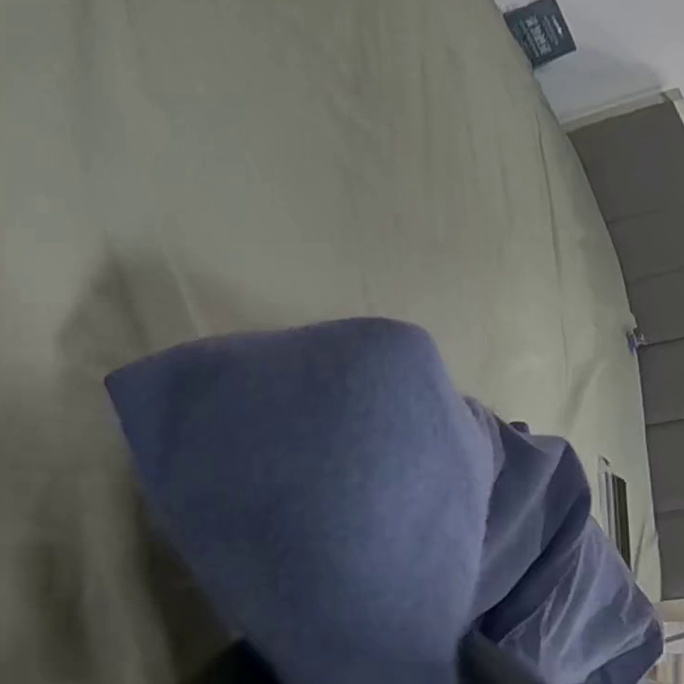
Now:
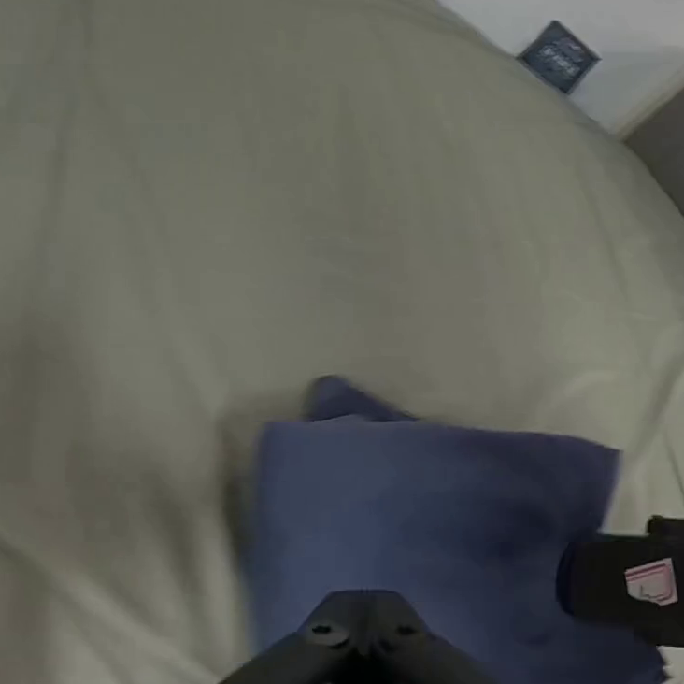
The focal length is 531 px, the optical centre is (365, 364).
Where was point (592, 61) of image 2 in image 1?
[568, 48]
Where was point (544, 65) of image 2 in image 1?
[522, 34]
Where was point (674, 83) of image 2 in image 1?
[636, 100]
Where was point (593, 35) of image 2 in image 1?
[579, 24]
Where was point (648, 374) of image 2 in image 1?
[565, 370]
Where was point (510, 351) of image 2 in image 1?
[475, 309]
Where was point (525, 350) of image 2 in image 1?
[485, 313]
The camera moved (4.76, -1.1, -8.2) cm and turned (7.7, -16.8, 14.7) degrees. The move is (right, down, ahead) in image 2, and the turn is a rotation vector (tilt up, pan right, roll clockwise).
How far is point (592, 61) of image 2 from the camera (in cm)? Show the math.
Match in image 1: (568, 48)
Lens distortion: too large to triangulate
Depth ≈ 110.6 cm
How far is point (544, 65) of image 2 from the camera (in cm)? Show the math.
Match in image 1: (522, 34)
Lens distortion: too large to triangulate
Depth ≈ 111.2 cm
